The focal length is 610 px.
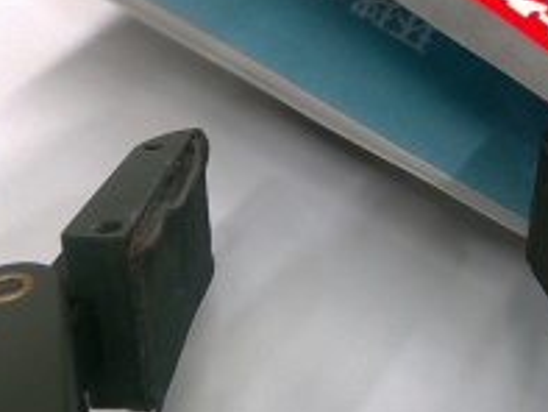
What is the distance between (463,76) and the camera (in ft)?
0.375

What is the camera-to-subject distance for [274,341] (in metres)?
0.113

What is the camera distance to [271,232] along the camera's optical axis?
123 millimetres

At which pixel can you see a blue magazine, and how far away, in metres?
[326, 15], 0.121 metres

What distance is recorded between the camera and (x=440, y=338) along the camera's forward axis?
116mm

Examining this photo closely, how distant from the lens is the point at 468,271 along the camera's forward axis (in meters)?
0.123

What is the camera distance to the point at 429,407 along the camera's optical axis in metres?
0.110

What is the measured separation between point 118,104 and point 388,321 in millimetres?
73

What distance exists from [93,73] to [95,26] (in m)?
0.014

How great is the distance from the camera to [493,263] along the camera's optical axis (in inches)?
4.91

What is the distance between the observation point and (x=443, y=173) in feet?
0.364

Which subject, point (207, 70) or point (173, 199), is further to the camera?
point (207, 70)

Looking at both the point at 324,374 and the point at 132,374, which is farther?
the point at 324,374

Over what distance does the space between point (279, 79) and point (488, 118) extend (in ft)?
0.130

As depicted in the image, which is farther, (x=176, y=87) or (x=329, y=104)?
(x=176, y=87)

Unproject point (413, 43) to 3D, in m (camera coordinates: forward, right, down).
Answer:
(0.121, 0.029, -0.034)

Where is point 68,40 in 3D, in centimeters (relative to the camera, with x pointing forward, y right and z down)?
(13.9, -4.6, -3.7)

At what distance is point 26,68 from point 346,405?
0.097m
